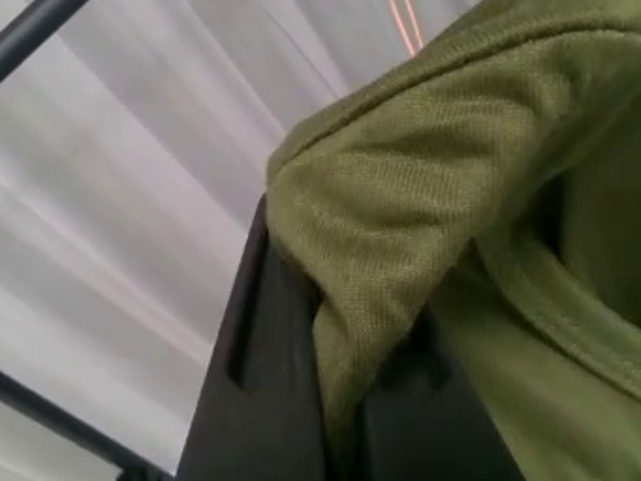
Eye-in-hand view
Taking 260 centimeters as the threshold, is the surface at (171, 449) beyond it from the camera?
No.
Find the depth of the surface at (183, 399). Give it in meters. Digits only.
1.383
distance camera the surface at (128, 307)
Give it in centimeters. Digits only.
123.0
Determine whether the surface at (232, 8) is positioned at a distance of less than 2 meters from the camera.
Yes.
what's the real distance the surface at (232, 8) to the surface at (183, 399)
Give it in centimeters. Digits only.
86.1
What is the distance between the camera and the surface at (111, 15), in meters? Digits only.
1.030
